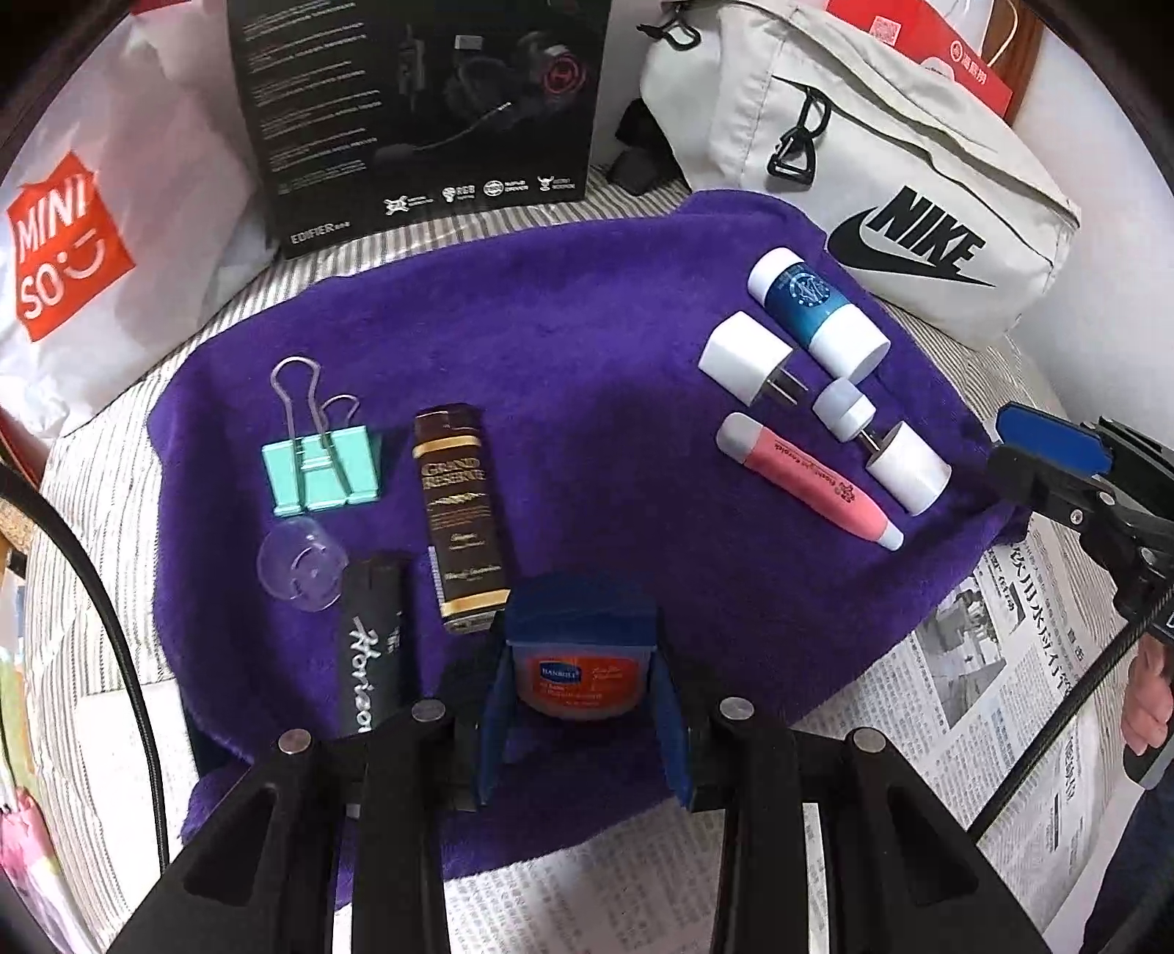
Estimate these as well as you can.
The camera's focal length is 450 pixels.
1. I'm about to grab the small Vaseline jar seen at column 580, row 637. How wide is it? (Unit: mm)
34
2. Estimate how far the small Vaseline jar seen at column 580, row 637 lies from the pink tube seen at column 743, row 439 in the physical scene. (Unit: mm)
101
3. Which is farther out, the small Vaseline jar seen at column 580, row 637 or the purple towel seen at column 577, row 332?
purple towel
